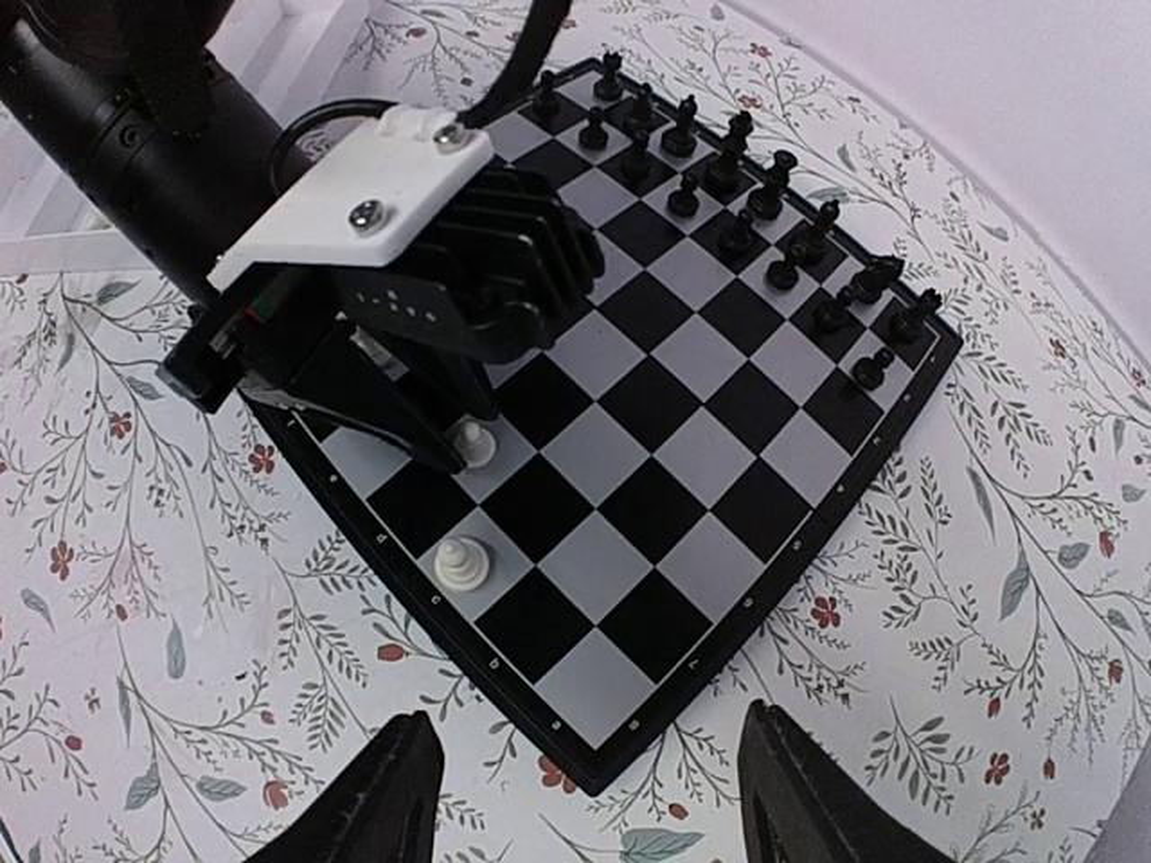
- the white pawn at (461, 558) est. width: 0.8 inches
- depth at the white pawn at (461, 558): 8.5 inches
- direct distance the black chessmen at (677, 142)–the board at (693, 441): 6.6 inches
- further back: the board at (693, 441) or the black chessmen at (677, 142): the black chessmen
